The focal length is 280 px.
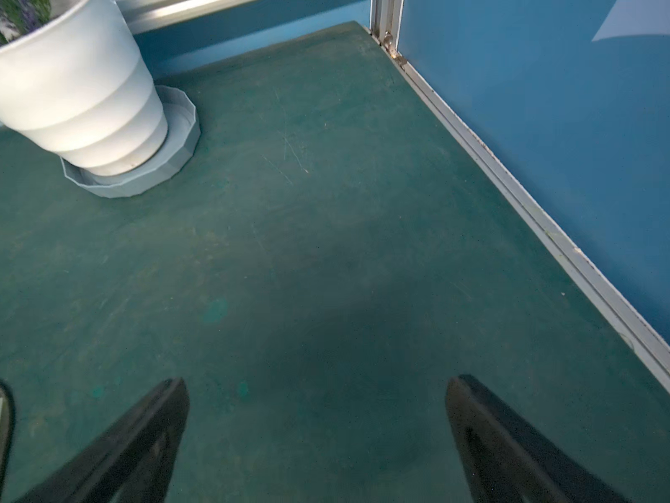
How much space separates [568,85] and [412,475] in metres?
0.279

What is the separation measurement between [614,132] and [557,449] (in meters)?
0.239

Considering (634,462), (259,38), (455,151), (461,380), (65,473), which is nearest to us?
(65,473)

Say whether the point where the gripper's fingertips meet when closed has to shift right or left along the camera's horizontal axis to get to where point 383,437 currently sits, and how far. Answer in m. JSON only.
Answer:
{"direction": "right", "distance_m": 0.031}

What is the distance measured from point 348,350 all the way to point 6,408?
22.9cm

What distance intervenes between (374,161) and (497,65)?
0.476ft

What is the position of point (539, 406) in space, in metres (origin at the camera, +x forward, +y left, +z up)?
(0.174, -0.115, -0.082)

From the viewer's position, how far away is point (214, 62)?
368 mm

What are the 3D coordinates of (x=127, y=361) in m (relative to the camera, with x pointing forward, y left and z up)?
(0.182, 0.144, -0.071)

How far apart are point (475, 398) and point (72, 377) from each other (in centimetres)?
24.1

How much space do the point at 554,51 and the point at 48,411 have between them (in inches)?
17.17

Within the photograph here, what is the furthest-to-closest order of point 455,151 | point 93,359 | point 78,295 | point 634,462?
point 455,151 → point 78,295 → point 93,359 → point 634,462

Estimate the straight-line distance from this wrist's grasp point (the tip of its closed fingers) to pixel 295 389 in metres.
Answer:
0.089

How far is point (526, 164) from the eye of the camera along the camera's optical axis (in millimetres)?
283

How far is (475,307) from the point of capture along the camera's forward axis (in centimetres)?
20.2

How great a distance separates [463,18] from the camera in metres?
0.298

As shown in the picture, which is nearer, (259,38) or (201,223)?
(201,223)

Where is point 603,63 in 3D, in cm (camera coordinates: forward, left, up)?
(21.1, -18.4, 12.1)

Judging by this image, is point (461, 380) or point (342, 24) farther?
point (342, 24)

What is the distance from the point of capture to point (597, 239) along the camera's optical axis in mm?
246

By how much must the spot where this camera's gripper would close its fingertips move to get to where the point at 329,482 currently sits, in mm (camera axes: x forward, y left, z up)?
(59, -1, -67)

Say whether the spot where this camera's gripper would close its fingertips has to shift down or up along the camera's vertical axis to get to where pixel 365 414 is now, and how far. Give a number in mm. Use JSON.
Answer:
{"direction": "down", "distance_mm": 40}

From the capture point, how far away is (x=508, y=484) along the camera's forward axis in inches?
3.07

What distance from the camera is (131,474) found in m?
0.070

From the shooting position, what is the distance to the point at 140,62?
0.227 meters

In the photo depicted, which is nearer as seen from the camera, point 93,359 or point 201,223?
point 93,359

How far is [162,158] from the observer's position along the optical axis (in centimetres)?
26.2
